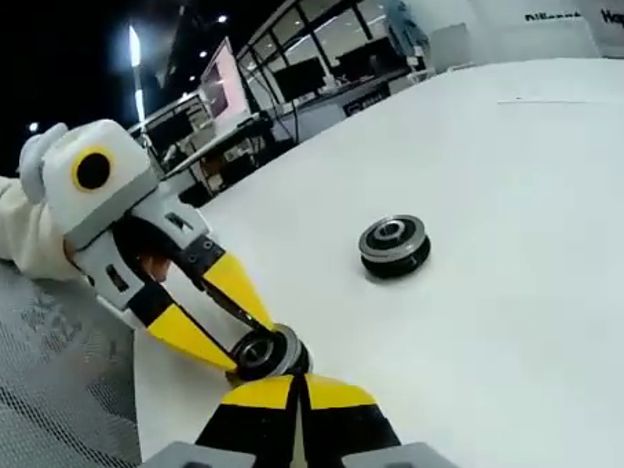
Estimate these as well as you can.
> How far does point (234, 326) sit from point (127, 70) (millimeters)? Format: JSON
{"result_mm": 4557}
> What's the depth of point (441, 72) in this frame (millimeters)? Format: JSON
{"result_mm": 1955}
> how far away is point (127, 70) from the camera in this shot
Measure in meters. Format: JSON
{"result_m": 3.077}
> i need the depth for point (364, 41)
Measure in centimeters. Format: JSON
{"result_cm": 325.1}
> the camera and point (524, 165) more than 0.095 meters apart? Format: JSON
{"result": true}
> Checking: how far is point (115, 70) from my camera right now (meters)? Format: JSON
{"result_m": 2.876}
